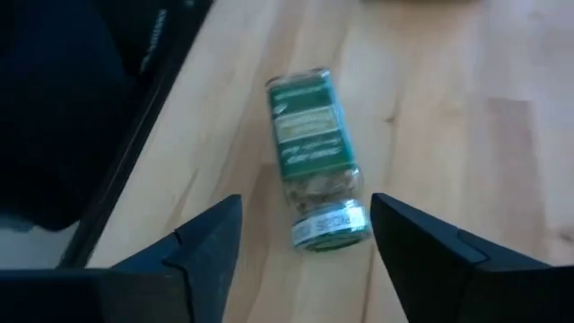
How far in front of the end effector tip, along its axis, is the jar near (316, 159)? In metres, please. Round it. Number only. -> 0.05
